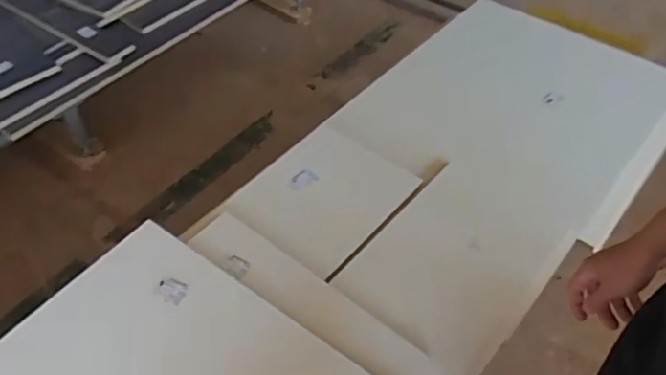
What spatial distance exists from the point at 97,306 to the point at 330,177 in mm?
472

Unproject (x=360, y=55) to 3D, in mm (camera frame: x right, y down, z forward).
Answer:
(109, -531, 2316)

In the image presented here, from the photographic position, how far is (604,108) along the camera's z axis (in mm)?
1253

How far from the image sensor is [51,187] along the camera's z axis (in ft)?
5.91

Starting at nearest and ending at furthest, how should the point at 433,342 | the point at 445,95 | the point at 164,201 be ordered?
the point at 433,342
the point at 445,95
the point at 164,201

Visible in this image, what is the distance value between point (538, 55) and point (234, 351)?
0.93 m

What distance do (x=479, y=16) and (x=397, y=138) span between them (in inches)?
17.00

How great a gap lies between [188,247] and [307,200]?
236 mm

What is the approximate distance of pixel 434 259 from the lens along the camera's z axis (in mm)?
995

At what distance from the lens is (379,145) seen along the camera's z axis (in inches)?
45.94

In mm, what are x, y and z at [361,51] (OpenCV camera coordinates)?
(113, -544, 2305)

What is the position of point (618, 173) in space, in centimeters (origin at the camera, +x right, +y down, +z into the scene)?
(56.9, -2.8, 115.1)

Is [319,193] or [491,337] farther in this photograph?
[319,193]

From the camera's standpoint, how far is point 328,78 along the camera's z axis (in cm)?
221.9

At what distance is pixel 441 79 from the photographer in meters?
1.27

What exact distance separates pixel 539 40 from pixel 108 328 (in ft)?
3.51

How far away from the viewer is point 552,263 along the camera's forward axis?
3.329 ft

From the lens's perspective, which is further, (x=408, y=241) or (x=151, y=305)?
(x=408, y=241)

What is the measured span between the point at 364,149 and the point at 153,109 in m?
1.07

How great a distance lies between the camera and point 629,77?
1.27 metres

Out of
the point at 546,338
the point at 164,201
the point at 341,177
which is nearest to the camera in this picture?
the point at 341,177

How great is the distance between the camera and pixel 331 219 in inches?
41.16

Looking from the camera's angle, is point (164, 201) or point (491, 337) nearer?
point (491, 337)
